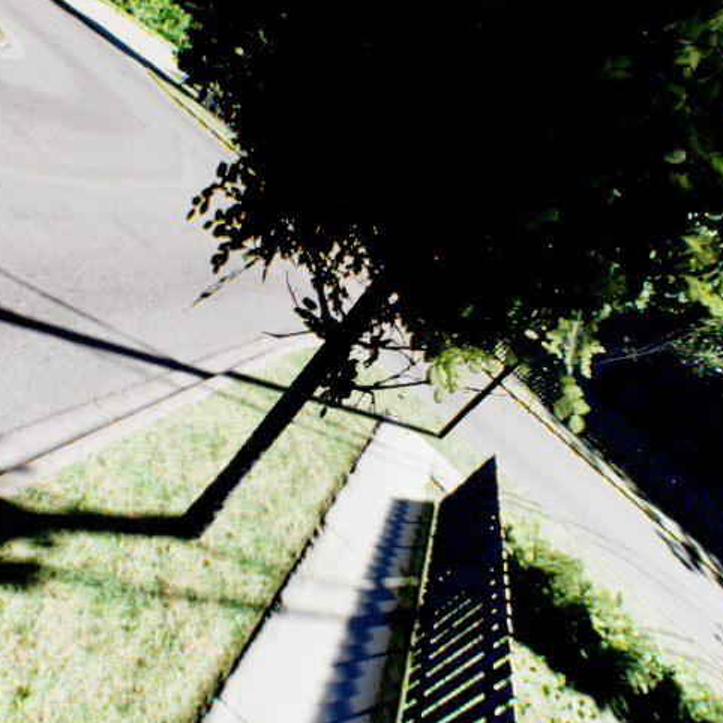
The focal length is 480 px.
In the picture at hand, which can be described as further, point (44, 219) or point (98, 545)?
point (44, 219)

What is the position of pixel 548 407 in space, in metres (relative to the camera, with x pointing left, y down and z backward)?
(-8.57, 2.16, -22.62)

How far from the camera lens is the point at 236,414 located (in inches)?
222

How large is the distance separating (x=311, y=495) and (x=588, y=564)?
7.34m

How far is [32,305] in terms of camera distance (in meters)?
4.87

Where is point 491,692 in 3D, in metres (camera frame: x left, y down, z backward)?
(-0.90, 2.33, -3.33)

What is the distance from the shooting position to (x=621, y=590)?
10039mm

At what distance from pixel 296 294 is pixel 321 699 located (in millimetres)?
8501

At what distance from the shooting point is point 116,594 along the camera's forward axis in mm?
3103

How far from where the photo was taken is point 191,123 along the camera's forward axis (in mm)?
18425

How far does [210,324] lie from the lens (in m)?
7.18

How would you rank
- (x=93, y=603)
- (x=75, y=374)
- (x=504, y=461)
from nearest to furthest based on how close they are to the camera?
(x=93, y=603)
(x=75, y=374)
(x=504, y=461)

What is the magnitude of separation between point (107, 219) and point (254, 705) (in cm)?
714

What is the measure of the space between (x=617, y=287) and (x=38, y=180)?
25.7 feet

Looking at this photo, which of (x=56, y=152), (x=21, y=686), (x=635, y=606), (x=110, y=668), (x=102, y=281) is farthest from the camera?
(x=635, y=606)

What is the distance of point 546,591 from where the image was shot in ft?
21.1

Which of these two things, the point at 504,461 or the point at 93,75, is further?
the point at 93,75

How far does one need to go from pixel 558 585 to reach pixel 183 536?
17.3 ft

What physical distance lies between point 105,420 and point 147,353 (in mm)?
1394

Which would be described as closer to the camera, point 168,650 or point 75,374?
point 168,650

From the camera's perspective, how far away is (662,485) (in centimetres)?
2229

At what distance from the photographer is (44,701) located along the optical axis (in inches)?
95.5

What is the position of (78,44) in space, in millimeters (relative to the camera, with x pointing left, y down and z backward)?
(9430, -10506, -15888)
